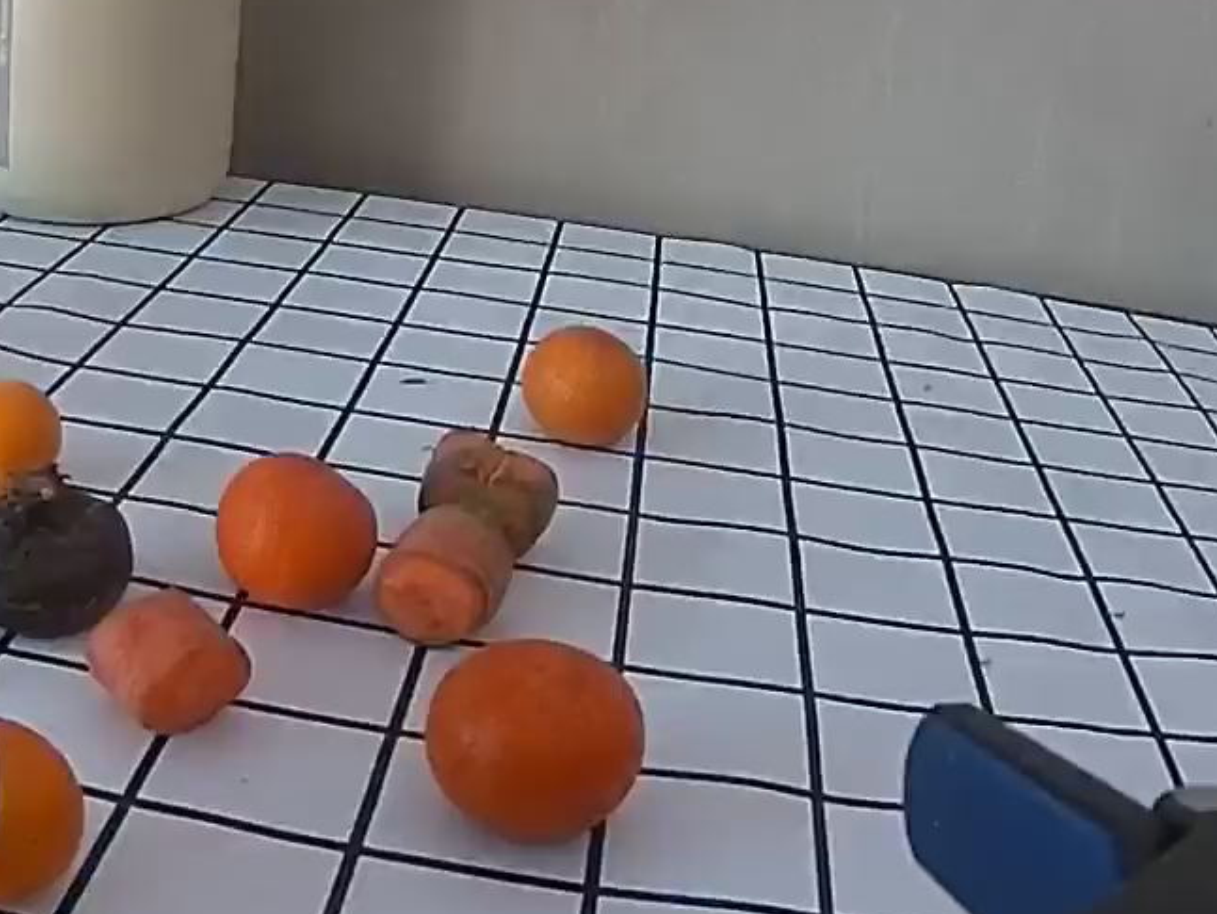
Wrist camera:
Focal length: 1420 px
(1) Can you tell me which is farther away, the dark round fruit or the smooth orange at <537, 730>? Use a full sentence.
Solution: In terms of distance to the camera, between the dark round fruit and the smooth orange at <537, 730> the larger belongs to the dark round fruit.
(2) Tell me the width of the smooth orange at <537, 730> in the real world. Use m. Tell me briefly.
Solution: The smooth orange at <537, 730> measures 0.043 metres across.
